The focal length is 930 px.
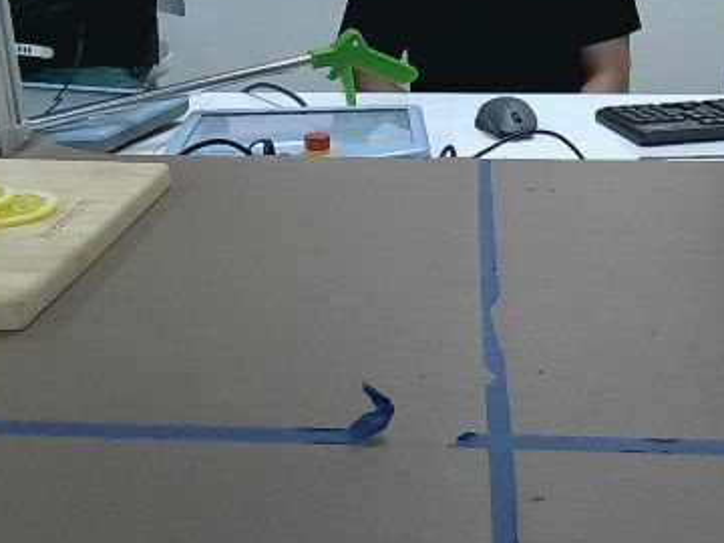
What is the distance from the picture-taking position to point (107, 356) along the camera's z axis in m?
0.45

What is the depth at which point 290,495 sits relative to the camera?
351 millimetres

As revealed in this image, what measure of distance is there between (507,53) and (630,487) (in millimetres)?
1403

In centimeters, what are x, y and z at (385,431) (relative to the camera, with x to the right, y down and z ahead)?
(1.0, 6.7, 38.9)

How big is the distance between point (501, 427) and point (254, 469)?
0.10 meters

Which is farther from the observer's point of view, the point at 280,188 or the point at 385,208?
the point at 280,188

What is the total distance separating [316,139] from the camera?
3.298 ft

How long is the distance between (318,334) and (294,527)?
0.482 ft

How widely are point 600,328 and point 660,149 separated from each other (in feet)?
2.38

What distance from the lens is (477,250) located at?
56.7 centimetres

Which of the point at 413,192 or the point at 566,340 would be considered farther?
the point at 413,192

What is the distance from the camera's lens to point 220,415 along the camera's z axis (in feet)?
1.32

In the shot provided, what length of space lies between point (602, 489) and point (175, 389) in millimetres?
192

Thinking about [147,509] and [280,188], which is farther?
[280,188]

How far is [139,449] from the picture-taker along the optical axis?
381 millimetres

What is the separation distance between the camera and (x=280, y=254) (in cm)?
56.6

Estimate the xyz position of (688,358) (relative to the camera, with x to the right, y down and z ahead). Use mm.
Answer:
(156, 42, 438)

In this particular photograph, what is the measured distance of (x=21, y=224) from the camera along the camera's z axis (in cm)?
57.2

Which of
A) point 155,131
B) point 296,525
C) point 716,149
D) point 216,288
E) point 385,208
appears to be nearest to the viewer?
point 296,525

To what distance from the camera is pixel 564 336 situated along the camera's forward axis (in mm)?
462

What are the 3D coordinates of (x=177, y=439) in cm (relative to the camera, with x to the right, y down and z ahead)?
(-7.5, 6.9, 38.7)

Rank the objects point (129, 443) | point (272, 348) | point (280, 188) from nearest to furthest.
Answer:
point (129, 443) → point (272, 348) → point (280, 188)

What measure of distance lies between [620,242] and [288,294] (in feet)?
0.70
